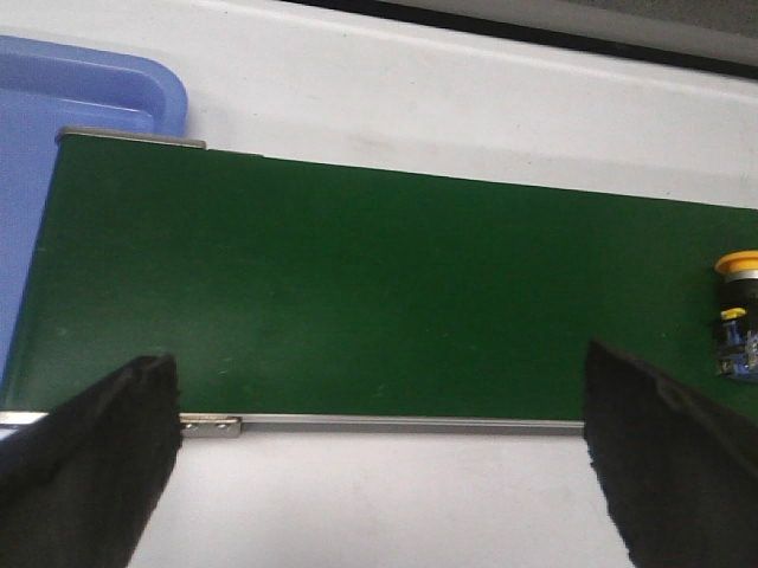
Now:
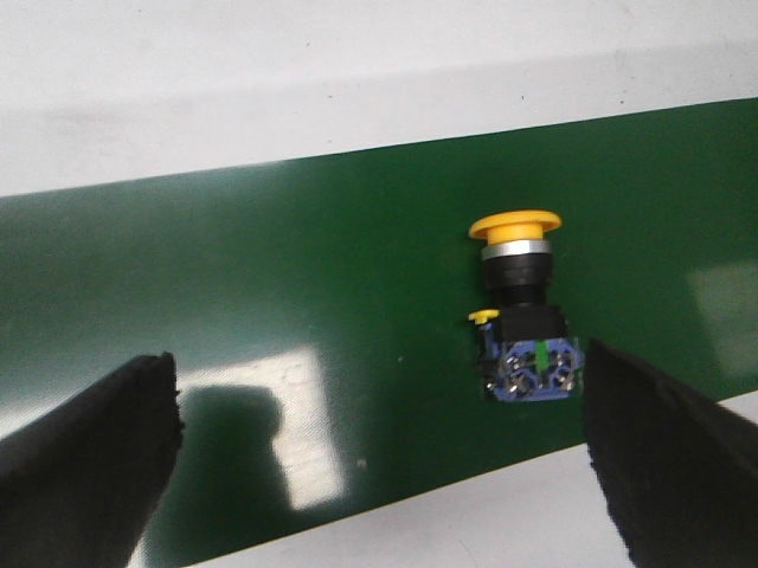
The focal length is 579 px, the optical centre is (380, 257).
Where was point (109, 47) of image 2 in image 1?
[395, 94]
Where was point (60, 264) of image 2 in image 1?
[388, 207]
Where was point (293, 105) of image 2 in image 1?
[510, 156]
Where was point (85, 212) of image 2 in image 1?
[405, 180]
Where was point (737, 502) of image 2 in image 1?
on the gripper
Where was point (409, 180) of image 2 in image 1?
[609, 210]
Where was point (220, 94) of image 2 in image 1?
[462, 138]
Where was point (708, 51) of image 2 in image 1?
out of view
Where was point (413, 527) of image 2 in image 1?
[564, 474]
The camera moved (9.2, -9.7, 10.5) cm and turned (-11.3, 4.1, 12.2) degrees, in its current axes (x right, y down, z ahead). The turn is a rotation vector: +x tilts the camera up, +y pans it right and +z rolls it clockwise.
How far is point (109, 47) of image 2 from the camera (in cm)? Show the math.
In image 1: (395, 94)
Lens distortion: small
Without the rotation = (395, 94) rotated by (11.3, -4.1, -12.2) degrees = (303, -33)
Parallax in x = 303 − 109 = 194 px
Pixels from centre = 303 − 380 = -77 px
Depth = (focal length × move right − pixels from centre × move ahead) / parallax = (579 × 9.2 − (-77) × 10.5) / 194 = (5326.8 − (-808.5)) / 194 = 6135.3 / 194 = 31.6 cm
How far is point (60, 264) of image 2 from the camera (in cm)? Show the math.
In image 1: (388, 207)
Lens distortion: small
Without the rotation = (388, 207) rotated by (11.3, -4.1, -12.2) degrees = (323, 93)
Parallax in x = 323 − 60 = 263 px
Pixels from centre = 323 − 380 = -57 px
Depth = (focal length × move right − pixels from centre × move ahead) / parallax = (579 × 9.2 − (-57) × 10.5) / 263 = (5326.8 − (-598.5)) / 263 = 5925.3 / 263 = 22.5 cm
